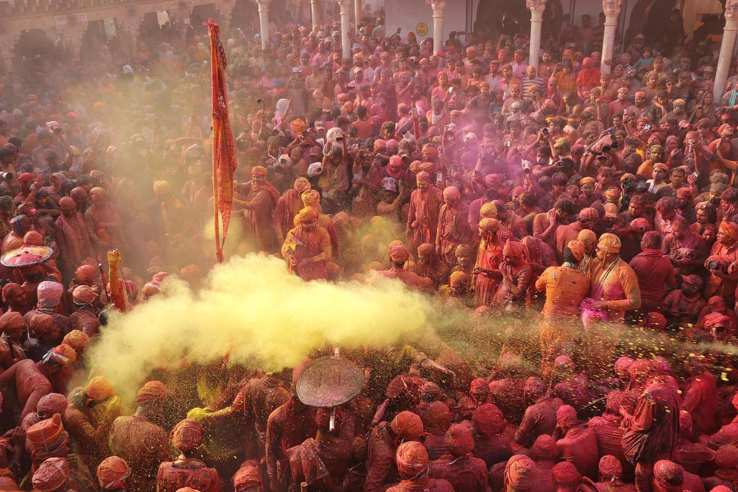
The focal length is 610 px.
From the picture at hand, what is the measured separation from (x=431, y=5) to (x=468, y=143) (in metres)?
8.37

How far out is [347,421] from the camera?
5.34 metres

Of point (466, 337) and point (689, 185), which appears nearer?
point (466, 337)

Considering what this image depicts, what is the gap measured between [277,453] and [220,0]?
98.7 ft

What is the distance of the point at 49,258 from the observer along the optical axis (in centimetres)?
766

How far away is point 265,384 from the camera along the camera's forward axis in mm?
5852

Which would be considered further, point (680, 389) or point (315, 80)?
point (315, 80)

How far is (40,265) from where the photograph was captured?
761 cm

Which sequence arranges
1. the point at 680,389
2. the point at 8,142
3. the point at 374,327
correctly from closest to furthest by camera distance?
the point at 680,389 → the point at 374,327 → the point at 8,142

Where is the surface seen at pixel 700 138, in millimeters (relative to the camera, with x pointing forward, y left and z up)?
(9992, -5462, 1770)

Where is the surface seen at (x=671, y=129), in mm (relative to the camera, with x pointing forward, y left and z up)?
(10711, -5344, 2060)

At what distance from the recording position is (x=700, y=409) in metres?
5.54

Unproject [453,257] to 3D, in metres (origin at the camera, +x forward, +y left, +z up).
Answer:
(8.80, -1.23, -0.17)

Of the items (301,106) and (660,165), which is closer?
(660,165)

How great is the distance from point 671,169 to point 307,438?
24.9ft

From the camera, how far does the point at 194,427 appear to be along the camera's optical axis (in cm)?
494

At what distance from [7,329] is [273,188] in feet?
14.6

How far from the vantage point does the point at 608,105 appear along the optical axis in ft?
40.8

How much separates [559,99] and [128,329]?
33.9 feet

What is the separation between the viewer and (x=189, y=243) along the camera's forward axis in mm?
9547

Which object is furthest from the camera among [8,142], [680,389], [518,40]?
[518,40]

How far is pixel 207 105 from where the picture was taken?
1798 cm

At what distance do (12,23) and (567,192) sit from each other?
22.7m
